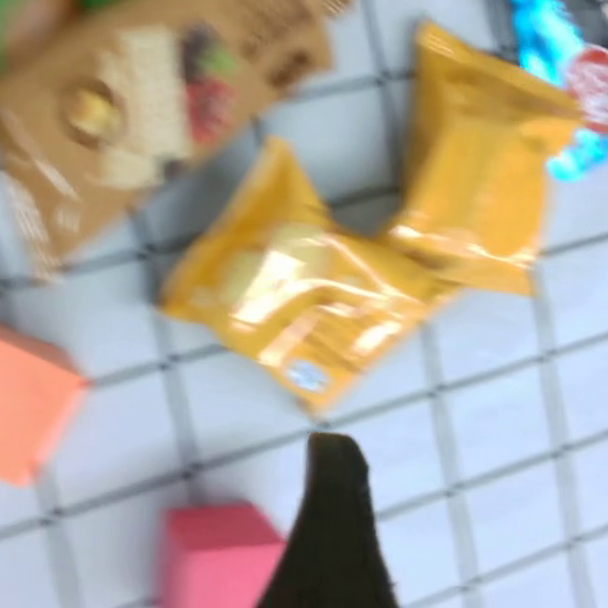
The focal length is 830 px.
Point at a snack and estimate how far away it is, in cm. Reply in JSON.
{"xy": [492, 122], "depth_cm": 28.3}
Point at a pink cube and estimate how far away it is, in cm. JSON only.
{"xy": [222, 552], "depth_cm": 26.6}
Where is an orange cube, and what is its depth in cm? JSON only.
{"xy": [7, 390], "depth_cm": 24.6}
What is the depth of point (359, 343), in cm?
28.7
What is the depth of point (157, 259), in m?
0.29
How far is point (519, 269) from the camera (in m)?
0.29
